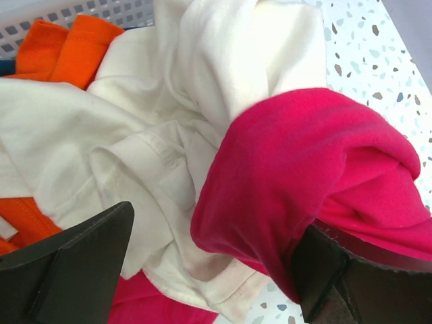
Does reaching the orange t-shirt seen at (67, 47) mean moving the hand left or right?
I'd say left.
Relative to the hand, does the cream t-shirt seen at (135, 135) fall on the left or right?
Should be left.
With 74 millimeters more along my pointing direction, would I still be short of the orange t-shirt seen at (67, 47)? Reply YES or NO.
YES.
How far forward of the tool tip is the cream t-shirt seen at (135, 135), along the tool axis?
6.5 centimeters forward.
